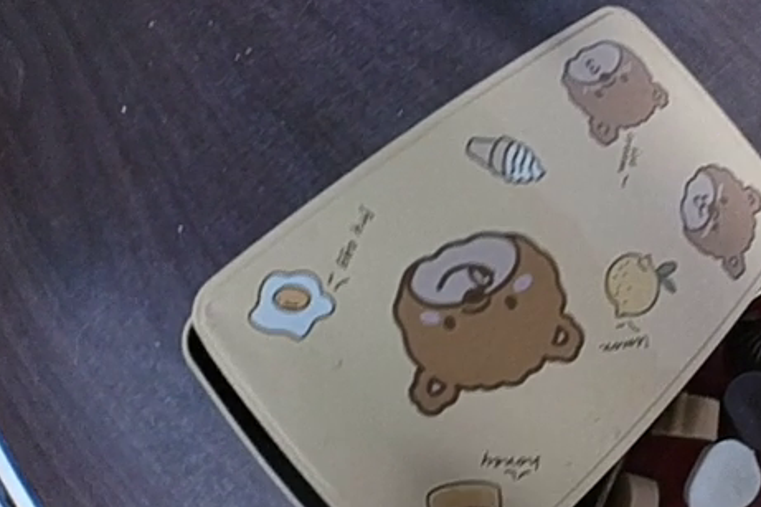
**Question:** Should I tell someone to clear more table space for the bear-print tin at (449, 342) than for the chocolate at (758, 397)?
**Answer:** Yes

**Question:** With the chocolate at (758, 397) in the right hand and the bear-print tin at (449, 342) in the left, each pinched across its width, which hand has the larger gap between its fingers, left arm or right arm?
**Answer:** Left arm

